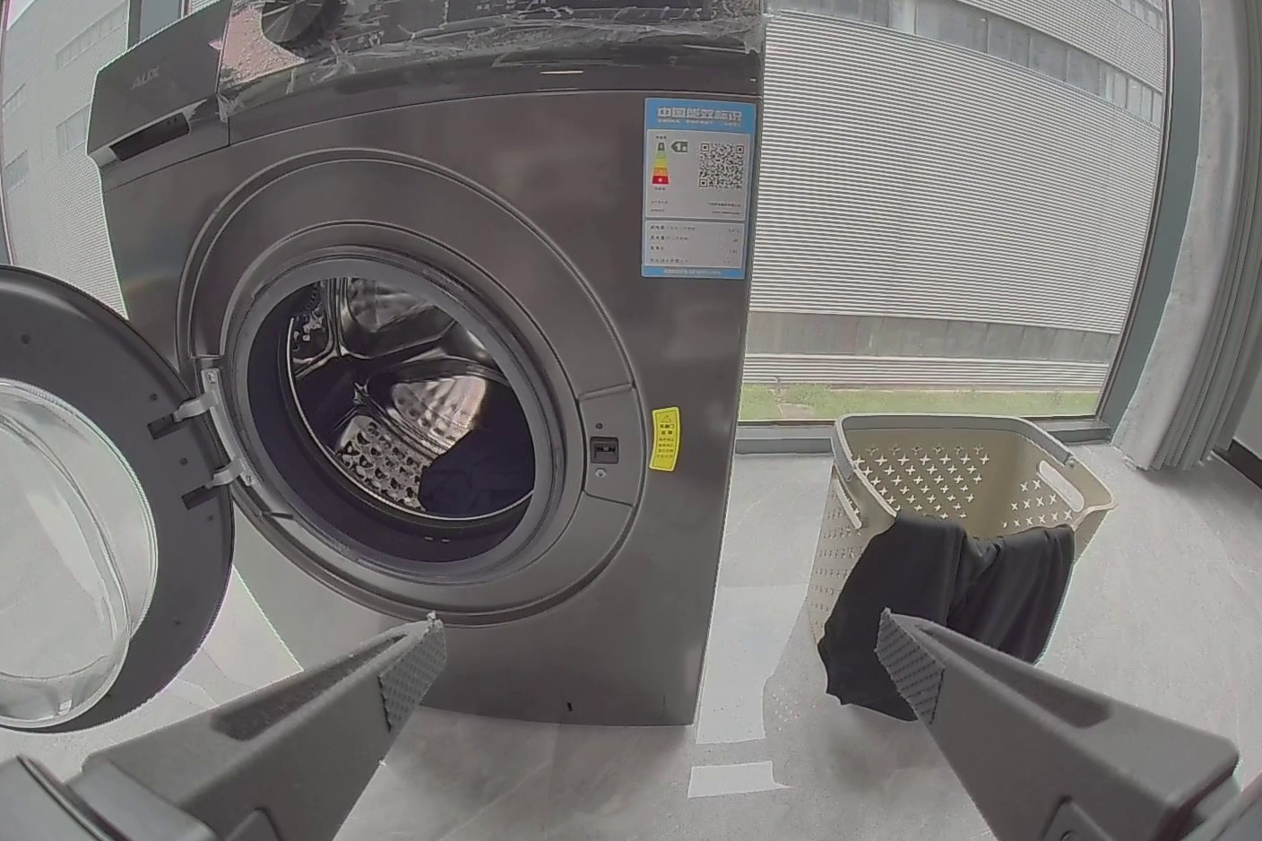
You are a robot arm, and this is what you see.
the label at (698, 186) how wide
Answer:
6.6 cm.
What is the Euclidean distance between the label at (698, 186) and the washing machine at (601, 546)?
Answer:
30.4 cm.
